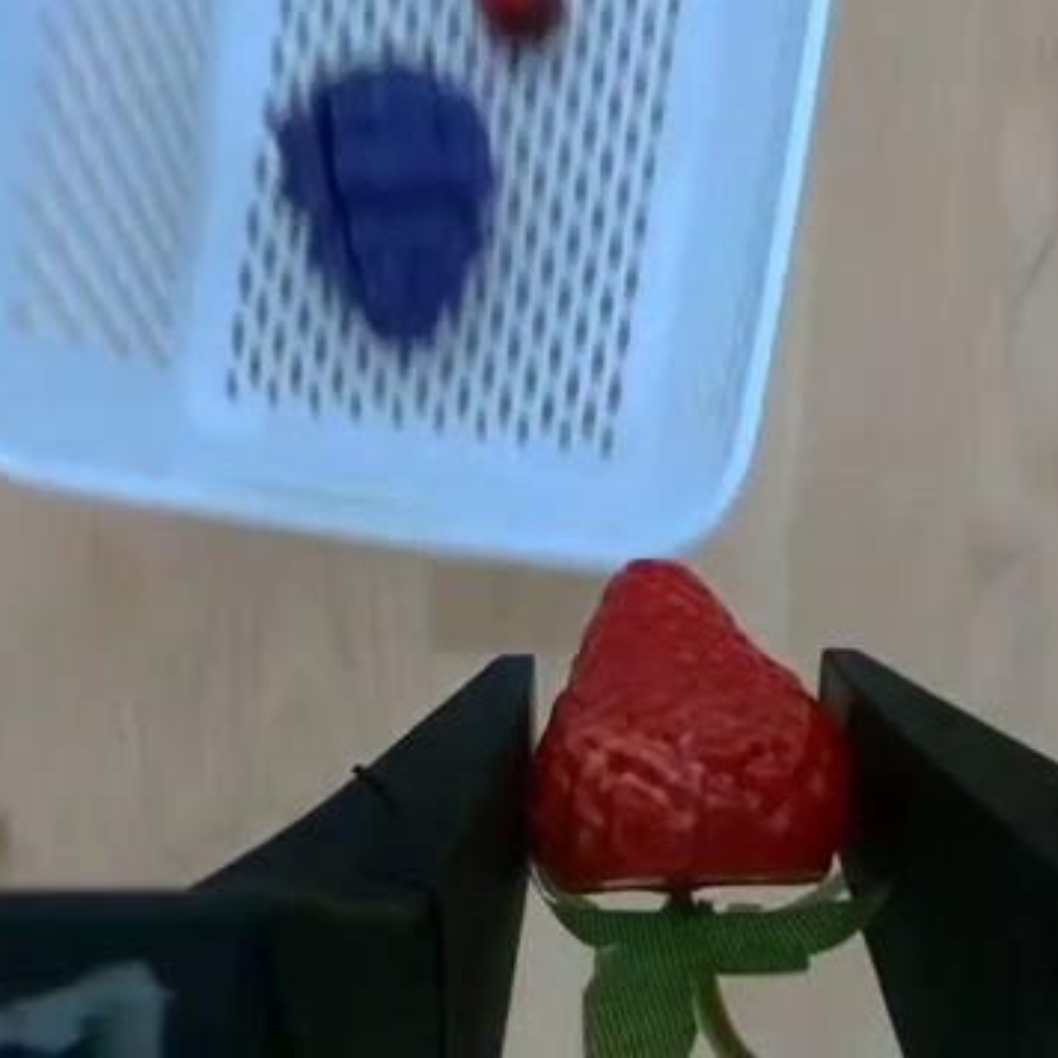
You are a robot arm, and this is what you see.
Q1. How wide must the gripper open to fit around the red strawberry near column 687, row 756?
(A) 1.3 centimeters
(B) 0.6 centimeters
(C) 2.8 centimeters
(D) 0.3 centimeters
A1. C

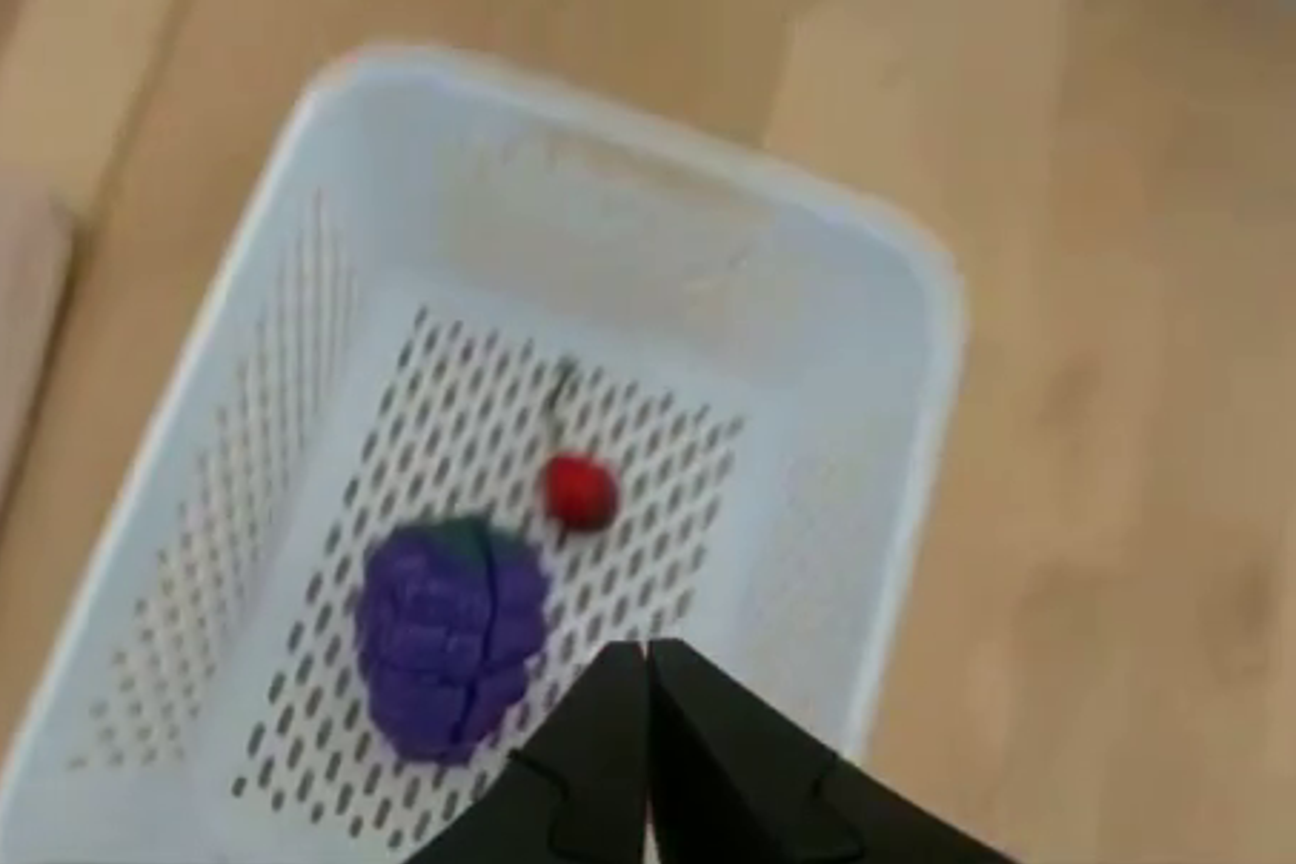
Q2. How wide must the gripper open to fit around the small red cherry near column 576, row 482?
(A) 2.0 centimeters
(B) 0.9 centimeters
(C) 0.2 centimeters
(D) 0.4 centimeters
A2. A

